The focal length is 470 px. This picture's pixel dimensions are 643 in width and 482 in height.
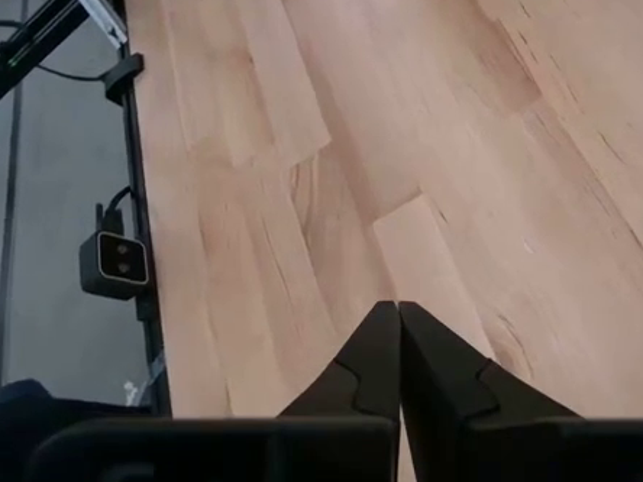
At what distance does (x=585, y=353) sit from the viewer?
0.747ft

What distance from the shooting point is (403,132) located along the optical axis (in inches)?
12.83

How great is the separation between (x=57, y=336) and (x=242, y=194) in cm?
175.5

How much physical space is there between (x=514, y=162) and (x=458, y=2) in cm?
13.9

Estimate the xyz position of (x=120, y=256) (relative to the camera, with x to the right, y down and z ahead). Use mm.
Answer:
(-163, 13, 397)

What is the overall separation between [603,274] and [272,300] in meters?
0.214

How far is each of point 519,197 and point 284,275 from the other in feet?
0.556

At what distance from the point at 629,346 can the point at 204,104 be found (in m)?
0.396

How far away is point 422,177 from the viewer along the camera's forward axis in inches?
12.09

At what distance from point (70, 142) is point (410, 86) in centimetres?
225.0

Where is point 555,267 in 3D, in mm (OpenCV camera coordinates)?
(128, 14, 247)

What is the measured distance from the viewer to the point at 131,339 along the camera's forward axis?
1.605 m

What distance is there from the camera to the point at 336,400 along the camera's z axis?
63 millimetres

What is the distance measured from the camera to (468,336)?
26.2 cm

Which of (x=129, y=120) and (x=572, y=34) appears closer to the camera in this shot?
(x=572, y=34)

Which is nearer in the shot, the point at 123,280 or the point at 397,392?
the point at 397,392

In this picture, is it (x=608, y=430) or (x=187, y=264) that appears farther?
(x=187, y=264)

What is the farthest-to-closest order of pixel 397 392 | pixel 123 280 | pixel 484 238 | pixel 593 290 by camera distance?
pixel 123 280 > pixel 484 238 > pixel 593 290 > pixel 397 392

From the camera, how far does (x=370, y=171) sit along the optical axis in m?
0.331

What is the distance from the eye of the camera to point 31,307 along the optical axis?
1.985 meters

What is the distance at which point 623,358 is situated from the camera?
0.219 m

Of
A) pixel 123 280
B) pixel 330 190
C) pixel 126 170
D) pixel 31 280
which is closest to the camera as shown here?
pixel 330 190

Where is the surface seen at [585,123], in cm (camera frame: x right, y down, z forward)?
(15.3, -6.8, 26.0)
